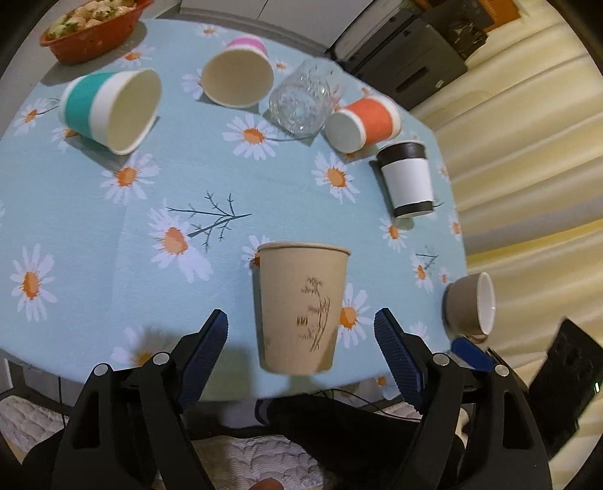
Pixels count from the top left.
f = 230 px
Input: Someone wants to drag the tan paper cup at (x=302, y=278) to the black-and-white cup at (x=403, y=162). Do they drag it right or left in the picture?
Output: Right.
Input: On the screen, which way vertically is the black-and-white cup at (x=403, y=162) from the tan paper cup at (x=302, y=278)? Up or down?
Output: Up.
Input: Is the tan paper cup at (x=302, y=278) less than 10cm wide from edge to edge? Yes or no?
Output: Yes.
Input: When the black-and-white cup at (x=403, y=162) is moved over to the tan paper cup at (x=302, y=278), does it end up farther from the camera or closer to it?
Output: Closer.
Input: If the orange cup at (x=373, y=120) stays put, does the tan paper cup at (x=302, y=278) need a nudge closer to the camera or farther from the camera to meet it?
Output: Farther.
Input: For reaching the tan paper cup at (x=302, y=278), does the orange cup at (x=373, y=120) go up or down in the picture?
Output: Down.
